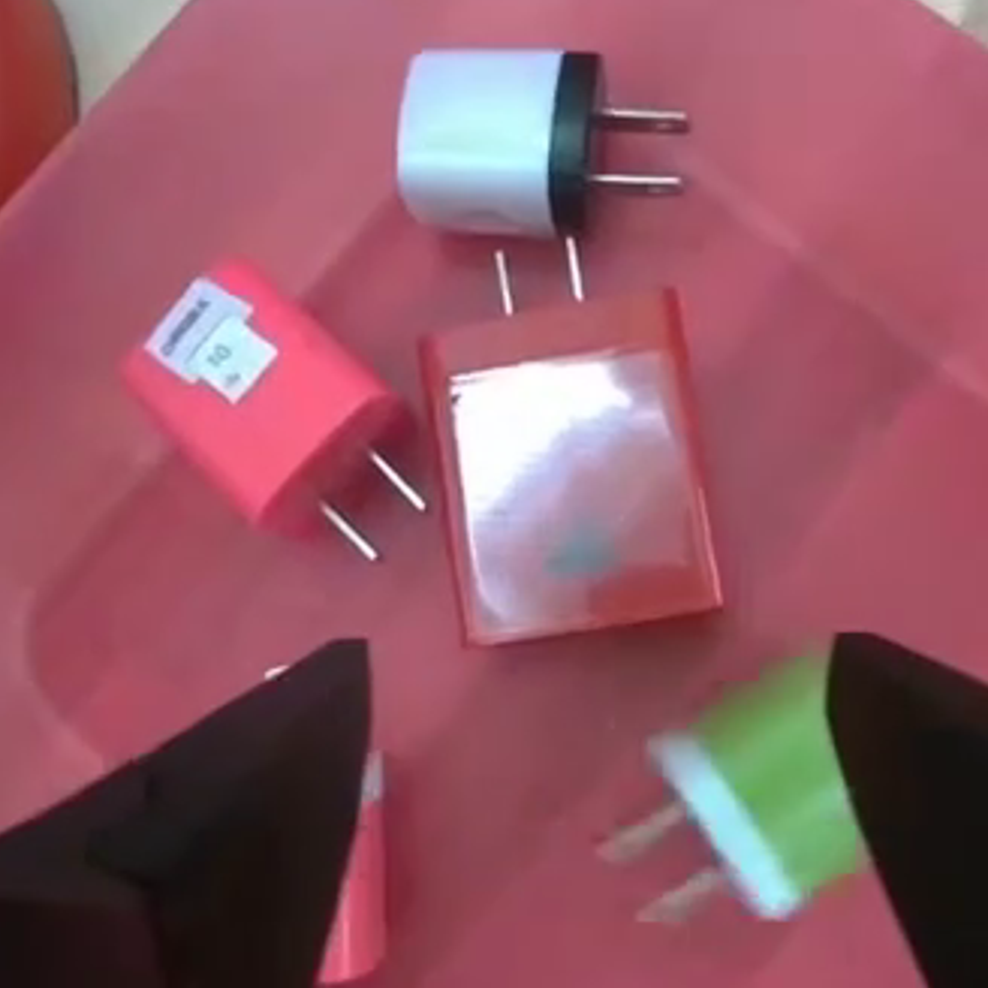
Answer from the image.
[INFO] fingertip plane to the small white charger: 9.3 centimetres
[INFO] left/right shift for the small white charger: left: 1.3 centimetres
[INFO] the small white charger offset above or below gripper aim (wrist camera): up: 6.3 centimetres
